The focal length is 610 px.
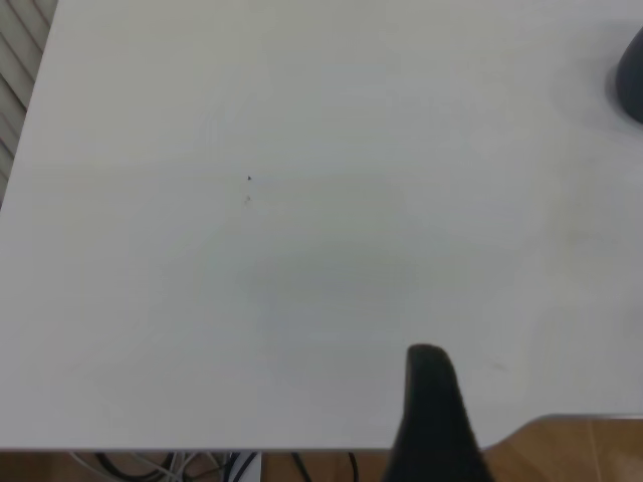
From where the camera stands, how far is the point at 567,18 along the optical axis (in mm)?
623

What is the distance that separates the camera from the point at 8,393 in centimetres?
46.9

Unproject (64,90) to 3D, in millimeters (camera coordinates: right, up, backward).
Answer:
(-254, 152, -599)

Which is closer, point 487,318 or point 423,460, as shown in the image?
point 423,460

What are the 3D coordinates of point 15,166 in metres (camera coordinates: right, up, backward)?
(-0.282, 0.074, -0.561)

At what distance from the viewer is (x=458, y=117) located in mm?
573

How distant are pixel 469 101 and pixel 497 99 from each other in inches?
1.03

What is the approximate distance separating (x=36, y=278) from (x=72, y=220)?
0.190ft

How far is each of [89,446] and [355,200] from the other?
0.930 feet

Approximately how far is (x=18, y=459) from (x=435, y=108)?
4.251 ft

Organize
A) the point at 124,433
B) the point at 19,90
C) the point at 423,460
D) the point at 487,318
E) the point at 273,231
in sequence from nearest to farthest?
the point at 423,460, the point at 124,433, the point at 487,318, the point at 273,231, the point at 19,90

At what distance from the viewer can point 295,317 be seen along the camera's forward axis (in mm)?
489

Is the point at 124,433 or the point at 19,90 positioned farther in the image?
the point at 19,90

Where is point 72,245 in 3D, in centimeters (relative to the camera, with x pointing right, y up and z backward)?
(-21.6, 0.2, -52.4)

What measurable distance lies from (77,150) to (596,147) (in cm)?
46.8

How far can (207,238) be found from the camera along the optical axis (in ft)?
1.717

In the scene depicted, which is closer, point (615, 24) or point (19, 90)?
point (615, 24)

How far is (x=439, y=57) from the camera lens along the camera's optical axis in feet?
1.987

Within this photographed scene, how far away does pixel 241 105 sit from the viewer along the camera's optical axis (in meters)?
0.586

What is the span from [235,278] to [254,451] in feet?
0.451

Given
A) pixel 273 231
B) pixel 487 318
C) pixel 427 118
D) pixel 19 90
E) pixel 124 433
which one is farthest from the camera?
pixel 19 90

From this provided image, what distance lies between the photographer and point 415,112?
0.576m

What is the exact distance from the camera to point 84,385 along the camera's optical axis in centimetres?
47.0
